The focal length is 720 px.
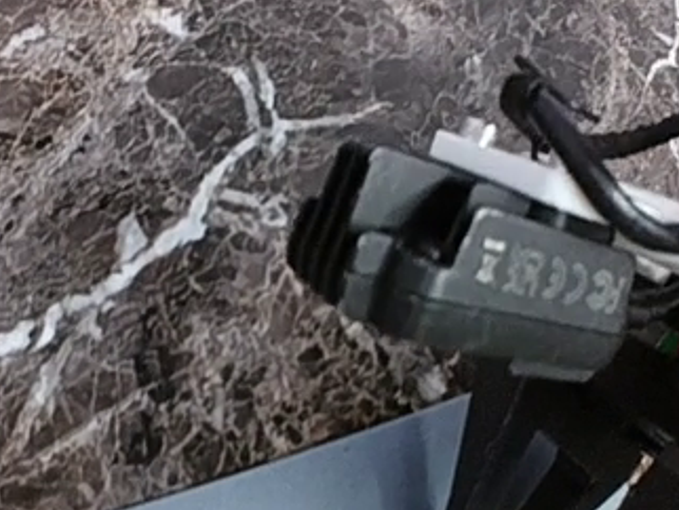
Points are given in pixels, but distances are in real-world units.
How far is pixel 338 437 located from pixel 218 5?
5.55 inches

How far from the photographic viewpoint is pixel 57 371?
16.2 cm

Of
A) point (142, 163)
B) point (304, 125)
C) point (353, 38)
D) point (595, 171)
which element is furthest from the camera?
point (353, 38)

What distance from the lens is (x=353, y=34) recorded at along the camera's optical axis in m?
0.25

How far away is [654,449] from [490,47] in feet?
0.64

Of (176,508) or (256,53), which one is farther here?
(256,53)

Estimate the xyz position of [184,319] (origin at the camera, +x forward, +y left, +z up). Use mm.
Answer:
(182, 40, -16)

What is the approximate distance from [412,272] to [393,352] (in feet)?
0.38

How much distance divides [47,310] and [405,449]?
4.06 inches

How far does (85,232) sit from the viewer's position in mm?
178

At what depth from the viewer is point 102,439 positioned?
161 mm

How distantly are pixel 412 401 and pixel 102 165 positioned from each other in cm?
10.9

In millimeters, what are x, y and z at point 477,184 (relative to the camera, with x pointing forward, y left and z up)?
(103, -20, 10)

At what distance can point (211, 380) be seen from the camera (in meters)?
0.18

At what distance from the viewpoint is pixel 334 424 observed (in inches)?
7.49

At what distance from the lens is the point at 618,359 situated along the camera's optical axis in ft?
0.48

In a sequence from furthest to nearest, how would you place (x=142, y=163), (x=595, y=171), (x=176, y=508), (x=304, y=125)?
(x=304, y=125) > (x=142, y=163) > (x=176, y=508) > (x=595, y=171)

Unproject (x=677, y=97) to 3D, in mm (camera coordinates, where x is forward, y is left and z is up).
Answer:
(349, -177, 86)

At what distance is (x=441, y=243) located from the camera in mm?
100

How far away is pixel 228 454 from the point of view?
0.570 feet

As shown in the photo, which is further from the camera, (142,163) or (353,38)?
(353,38)

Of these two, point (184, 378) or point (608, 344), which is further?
point (184, 378)

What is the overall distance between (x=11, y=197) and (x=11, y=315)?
0.03 metres
